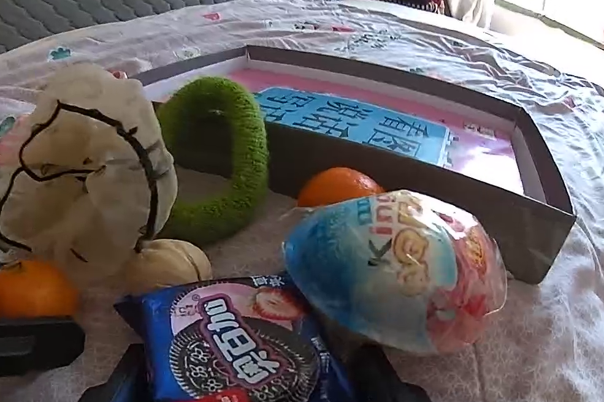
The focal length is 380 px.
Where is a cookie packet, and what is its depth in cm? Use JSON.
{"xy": [240, 361], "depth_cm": 9.9}
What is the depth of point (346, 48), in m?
0.491
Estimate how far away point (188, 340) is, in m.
0.103
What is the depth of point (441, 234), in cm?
9.7
